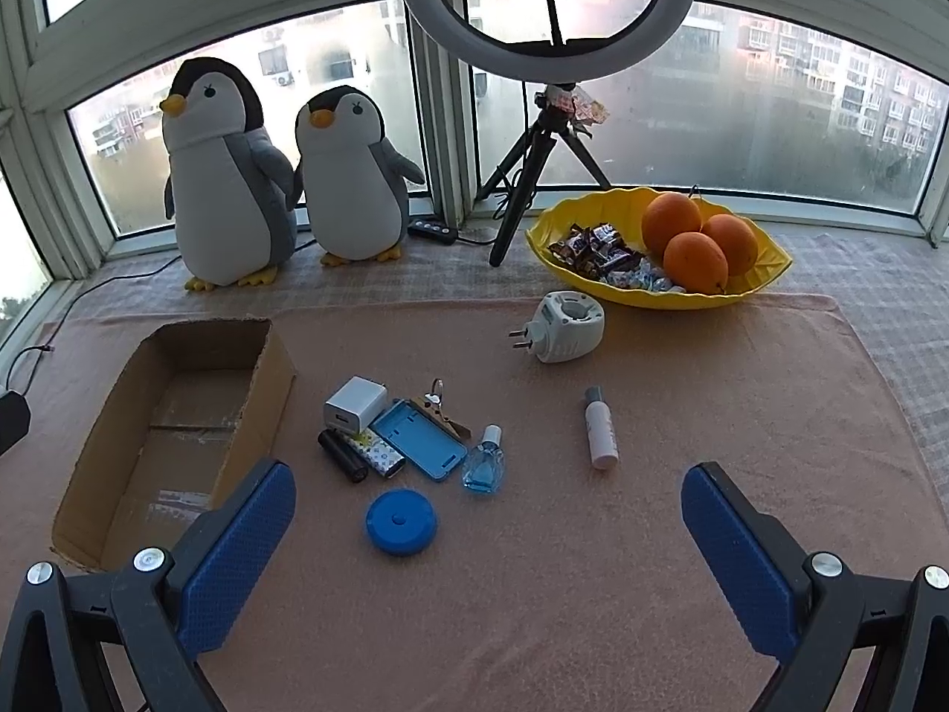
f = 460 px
Sharing only one half of the picture, left or right, which half would mostly leave out the cardboard box near x=192, y=409?
(A) right (B) left
-> A
In OpenGL-style texture coordinates with v = 0 at the bottom of the image, which has the smaller v, the white charger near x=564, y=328 or the small blue bottle near x=486, y=459?
(A) the white charger (B) the small blue bottle
-> B
To push the cardboard box near x=192, y=409 off the nearer of the photo's left and right edges, which side of it do I poke, left or right?
(A) left (B) right
-> B
